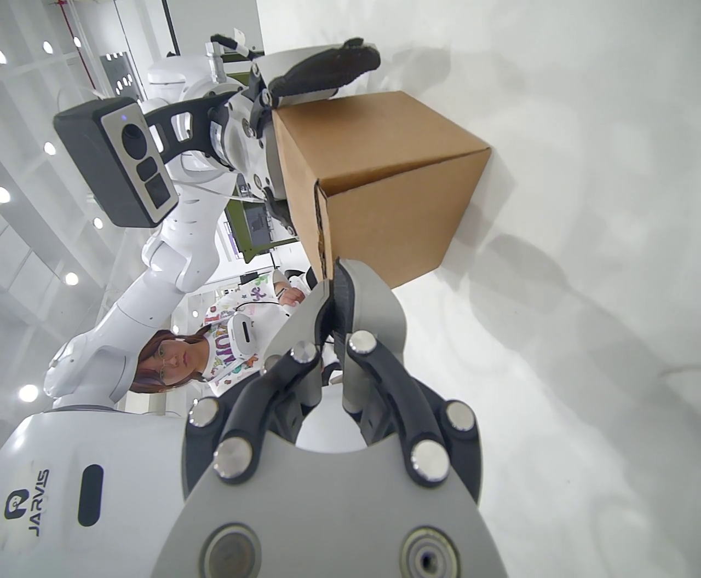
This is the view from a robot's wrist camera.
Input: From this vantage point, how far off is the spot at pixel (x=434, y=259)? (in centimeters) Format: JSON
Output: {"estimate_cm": 16.2}
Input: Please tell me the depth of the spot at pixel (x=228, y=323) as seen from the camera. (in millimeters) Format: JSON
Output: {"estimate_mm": 896}
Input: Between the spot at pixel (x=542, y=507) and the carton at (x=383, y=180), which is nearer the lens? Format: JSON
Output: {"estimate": "carton at (x=383, y=180)"}
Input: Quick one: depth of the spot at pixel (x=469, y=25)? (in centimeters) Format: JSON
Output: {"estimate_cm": 10.0}
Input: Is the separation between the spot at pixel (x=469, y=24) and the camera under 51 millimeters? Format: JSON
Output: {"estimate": false}
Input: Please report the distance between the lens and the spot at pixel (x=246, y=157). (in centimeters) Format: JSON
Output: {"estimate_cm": 19.9}
